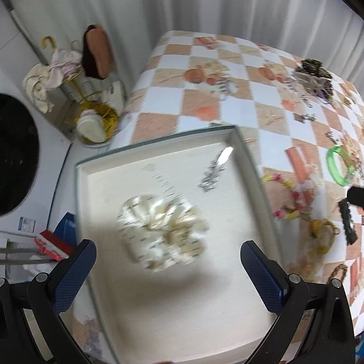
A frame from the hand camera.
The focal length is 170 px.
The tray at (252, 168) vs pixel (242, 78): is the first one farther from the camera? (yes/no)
No.
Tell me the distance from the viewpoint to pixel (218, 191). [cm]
20.5
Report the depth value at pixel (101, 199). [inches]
8.0
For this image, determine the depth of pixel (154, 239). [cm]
15.0
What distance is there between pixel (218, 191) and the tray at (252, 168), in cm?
5.1
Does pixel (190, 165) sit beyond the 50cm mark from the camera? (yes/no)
No.
